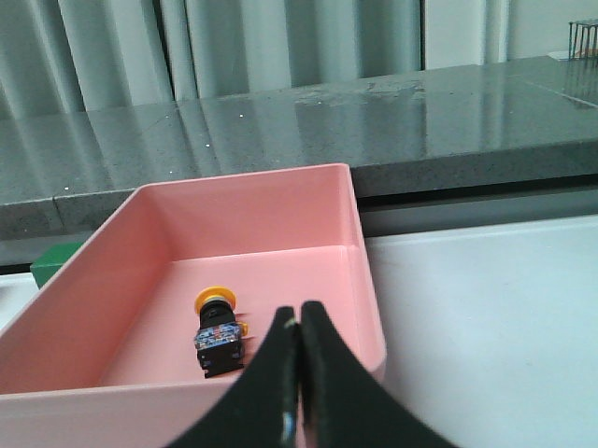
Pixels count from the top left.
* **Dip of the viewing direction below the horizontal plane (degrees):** 25
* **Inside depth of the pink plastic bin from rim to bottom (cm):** 9.6
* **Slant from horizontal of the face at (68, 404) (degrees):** 88
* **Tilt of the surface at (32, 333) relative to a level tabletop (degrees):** 85
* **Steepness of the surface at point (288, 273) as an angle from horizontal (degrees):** 0
